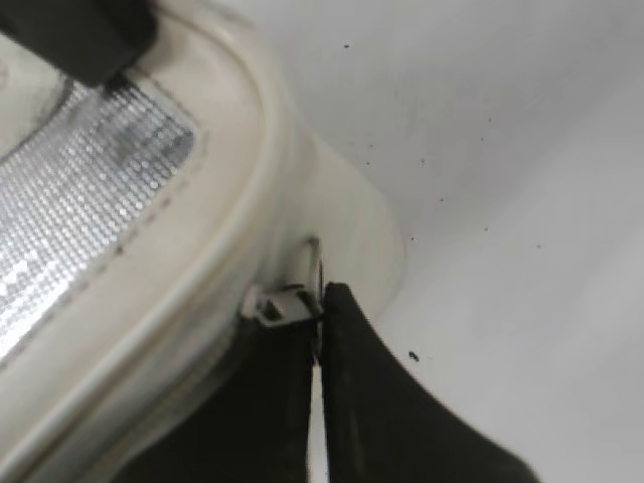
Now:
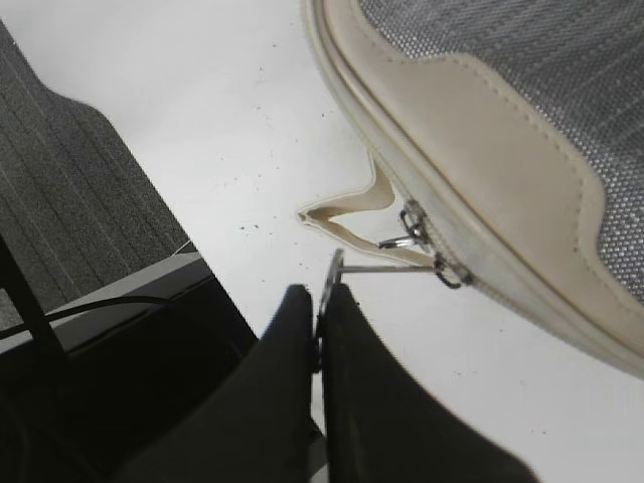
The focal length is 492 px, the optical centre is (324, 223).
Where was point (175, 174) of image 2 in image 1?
out of view
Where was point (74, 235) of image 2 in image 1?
out of view
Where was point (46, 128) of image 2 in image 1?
out of view
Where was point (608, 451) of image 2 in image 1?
out of view
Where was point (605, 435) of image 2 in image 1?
out of view
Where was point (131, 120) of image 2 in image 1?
out of view
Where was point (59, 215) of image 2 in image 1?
out of view
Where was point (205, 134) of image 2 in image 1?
out of view
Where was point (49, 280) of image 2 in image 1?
out of view
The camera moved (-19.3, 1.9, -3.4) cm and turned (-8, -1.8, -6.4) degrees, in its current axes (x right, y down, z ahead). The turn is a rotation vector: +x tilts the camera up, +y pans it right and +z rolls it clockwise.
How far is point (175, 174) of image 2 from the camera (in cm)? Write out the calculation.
In image 1: out of view, so can't triangulate
Estimated depth ≈ 30.2 cm
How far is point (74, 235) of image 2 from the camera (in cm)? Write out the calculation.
In image 1: out of view, so can't triangulate
Estimated depth ≈ 127.9 cm
